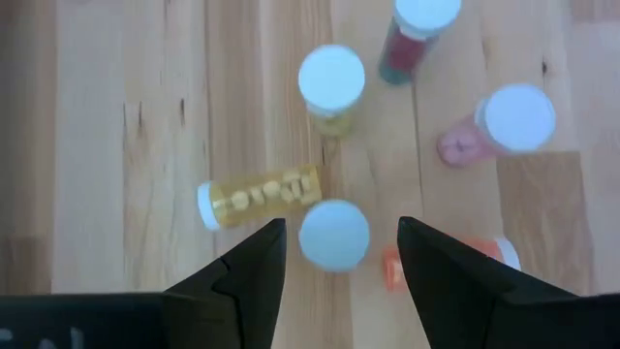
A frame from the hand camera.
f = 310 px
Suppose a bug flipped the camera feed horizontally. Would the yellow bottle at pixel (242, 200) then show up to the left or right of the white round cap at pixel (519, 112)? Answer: right
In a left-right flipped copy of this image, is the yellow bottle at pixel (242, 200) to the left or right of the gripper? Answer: right
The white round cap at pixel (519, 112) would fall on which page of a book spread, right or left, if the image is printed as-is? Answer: right
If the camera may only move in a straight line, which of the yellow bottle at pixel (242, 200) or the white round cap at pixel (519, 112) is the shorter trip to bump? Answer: the white round cap
